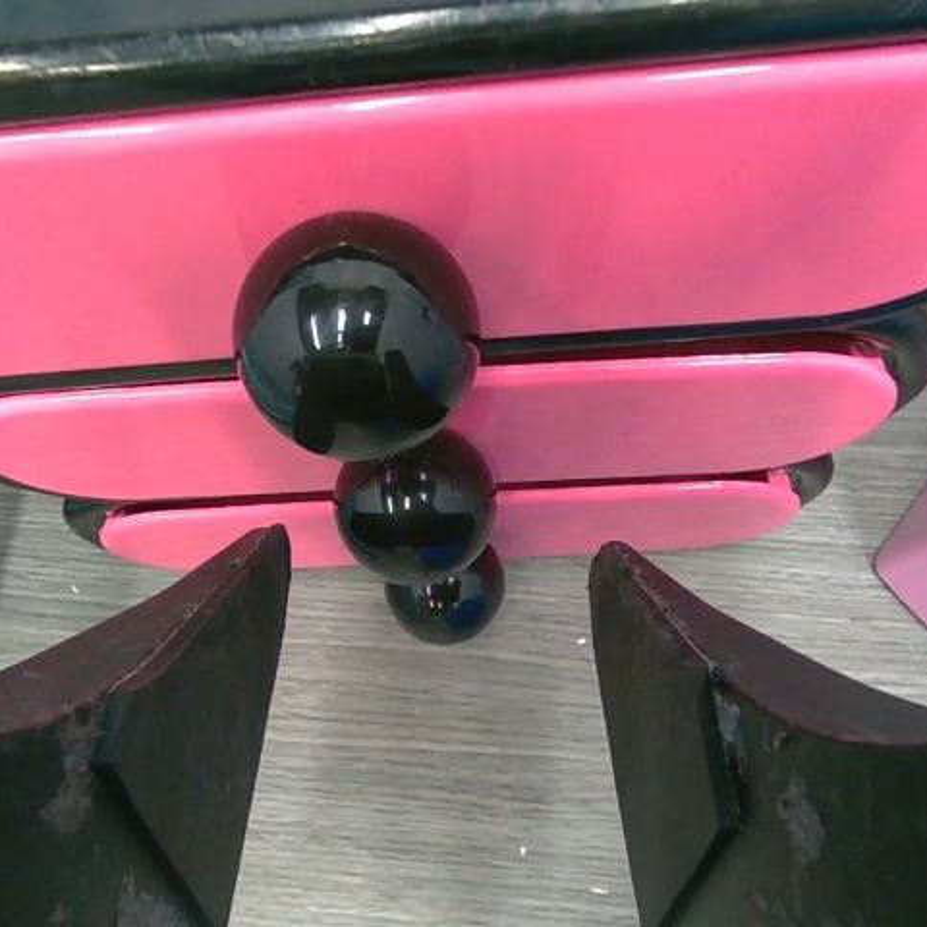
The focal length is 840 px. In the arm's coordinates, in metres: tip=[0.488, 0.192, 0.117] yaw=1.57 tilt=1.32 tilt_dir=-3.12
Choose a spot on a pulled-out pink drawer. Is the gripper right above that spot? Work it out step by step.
Pulled-out pink drawer: pixel (688, 410)
Going straight down, the gripper lands at: (433, 560)
Error right in the picture: about 0.046 m
Error up in the picture: about 0.025 m
Picture right, in the arm's axes = (cos(yaw), sin(yaw)) = (cos(1.57), sin(1.57)) = (0.001, 1.000)
Picture up, in the arm's axes = (-sin(yaw), cos(yaw)) = (-1.000, 0.001)
Move = error right * picture right + error up * picture up = 0.046 * (0.001, 1.000) + 0.025 * (-1.000, 0.001) = (-0.025, 0.046) m
Goal = tip + move = (0.488, 0.192) + (-0.025, 0.046) = (0.463, 0.238) m
Distance to move = sqrt((-0.025)^2 + 0.046^2) = 0.052 m
Lined up (within 0.02 m)? 0.052 >= 0.02, so no
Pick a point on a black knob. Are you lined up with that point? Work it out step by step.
Black knob: pixel (414, 503)
Going straight down, the gripper lands at: (433, 560)
Error right in the picture: about -0.003 m
Error up in the picture: about 0.009 m
Picture right, in the arm's axes = (cos(yaw), sin(yaw)) = (cos(1.57), sin(1.57)) = (0.001, 1.000)
Picture up, in the arm's axes = (-sin(yaw), cos(yaw)) = (-1.000, 0.001)
Move = error right * picture right + error up * picture up = -0.003 * (0.001, 1.000) + 0.009 * (-1.000, 0.001) = (-0.009, -0.003) m
Goal = tip + move = (0.488, 0.192) + (-0.009, -0.003) = (0.479, 0.189) m
Distance to move = sqrt((-0.009)^2 + (-0.003)^2) = 0.009 m
Lined up (within 0.02 m)? 0.009 < 0.02, so yes
